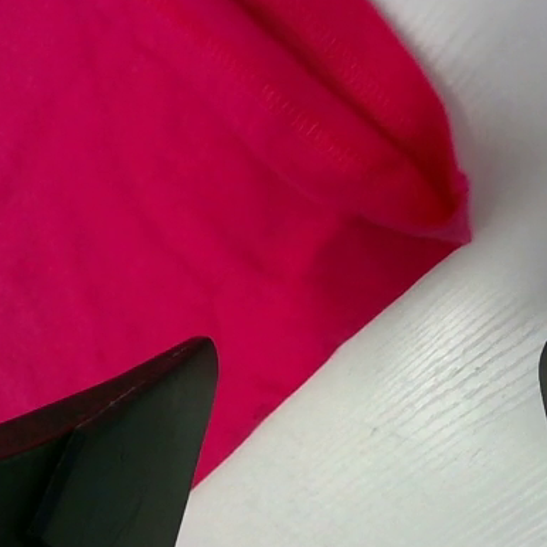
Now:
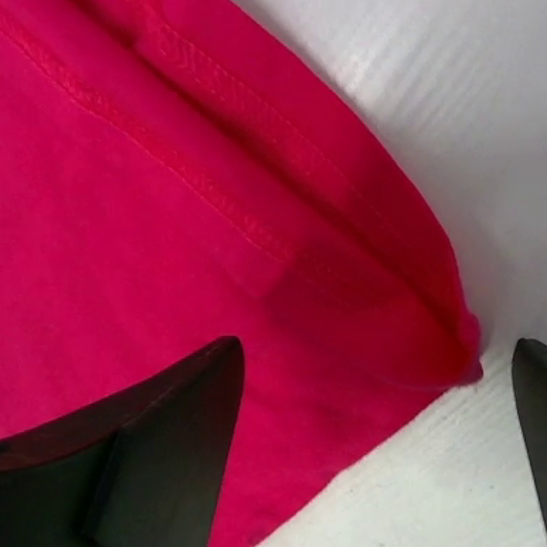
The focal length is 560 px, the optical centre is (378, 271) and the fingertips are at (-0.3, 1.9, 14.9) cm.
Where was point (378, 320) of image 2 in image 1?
[382, 191]
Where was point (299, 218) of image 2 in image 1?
[311, 92]
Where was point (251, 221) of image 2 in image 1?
[268, 93]
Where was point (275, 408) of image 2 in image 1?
[283, 280]
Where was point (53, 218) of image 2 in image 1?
[88, 99]
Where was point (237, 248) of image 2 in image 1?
[254, 120]
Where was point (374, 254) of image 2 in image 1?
[378, 129]
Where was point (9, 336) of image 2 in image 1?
[42, 217]
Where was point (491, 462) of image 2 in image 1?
[482, 342]
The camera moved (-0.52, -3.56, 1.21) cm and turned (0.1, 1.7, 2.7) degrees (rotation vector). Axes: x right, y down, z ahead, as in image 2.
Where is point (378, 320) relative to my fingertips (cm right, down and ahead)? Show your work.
Match in image 1: (382, 191)
Lens distortion: small
Without the rotation = (382, 191) rotated by (-0.1, -1.7, -2.7) degrees = (362, 192)
Parallax in y = 192 - 320 = -128 px
Pixels from centre = 192 - 271 = -79 px
Depth = (focal length · move down - pixels from centre · move ahead) / parallax = (560 · (-3.56) - (-79) · 1.21) / (-128) = (-1993.6 - (-95.59)) / (-128) = -1898.01 / (-128) = 14.8 cm
Right of the camera = (x - centre x) · depth / focal length = (378 - 378) · 14.8 / 560 = 0.0 cm
Down from the camera = (y - centre y) · depth / focal length = (320 - 271) · 14.8 / 560 = 1.3 cm
Offset = (right, down, depth) - fingertips = (0.0, 1.3, 14.8) - (-0.3, 1.9, 14.9) = (0.3, -0.6, -0.1) cm
Would the fingertips close on that exact spot? yes
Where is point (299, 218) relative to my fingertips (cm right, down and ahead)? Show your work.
Match in image 1: (311, 92)
Lens distortion: small
Without the rotation = (311, 92) rotated by (-0.1, -1.7, -2.7) degrees = (286, 96)
Parallax in y = 96 - 218 = -122 px
Pixels from centre = 96 - 271 = -175 px
Depth = (focal length · move down - pixels from centre · move ahead) / parallax = (560 · (-3.56) - (-175) · 1.21) / (-122) = (-1993.6 - (-211.75)) / (-122) = -1781.85 / (-122) = 14.6 cm
Right of the camera = (x - centre x) · depth / focal length = (299 - 378) · 14.6 / 560 = -2.1 cm
Down from the camera = (y - centre y) · depth / focal length = (218 - 271) · 14.6 / 560 = -1.4 cm
Offset = (right, down, depth) - fingertips = (-2.1, -1.4, 14.6) - (-0.3, 1.9, 14.9) = (-1.8, -3.3, -0.3) cm
Would the fingertips close on that exact spot? no
